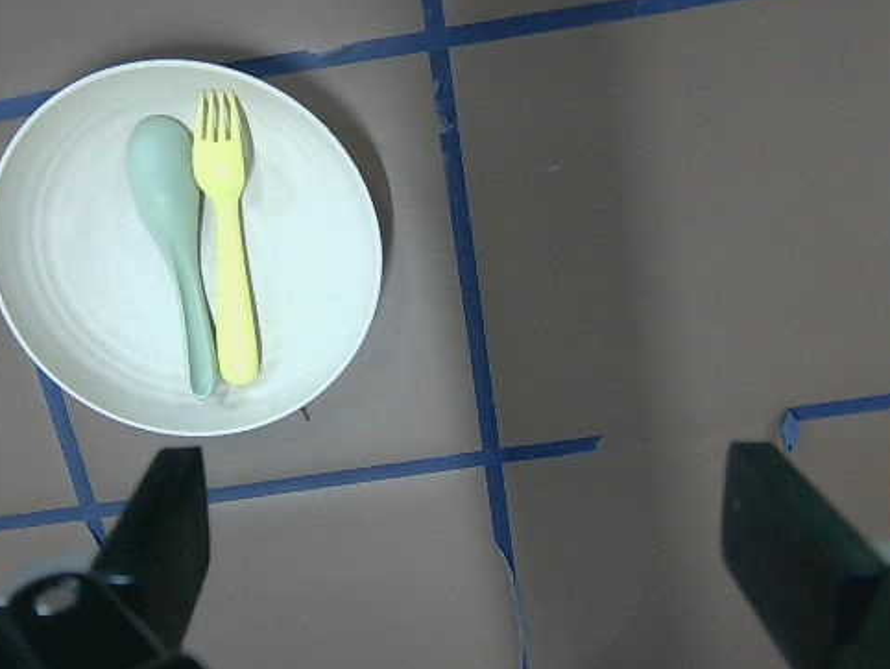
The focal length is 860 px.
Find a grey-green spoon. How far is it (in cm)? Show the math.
Location: (174, 213)
Endpoints: (152, 117), (202, 395)
Span in the image = √((202 − 152)² + (395 − 117)²) = 282 px
True span ≈ 15.0 cm
Depth = focal length × true span / span in the image = 860 × 15.0 / 282 = 45.7 cm
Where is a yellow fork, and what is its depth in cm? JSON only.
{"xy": [233, 263], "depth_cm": 44.9}
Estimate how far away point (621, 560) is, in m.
0.522
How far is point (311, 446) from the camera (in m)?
0.498
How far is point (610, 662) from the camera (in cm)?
54.6
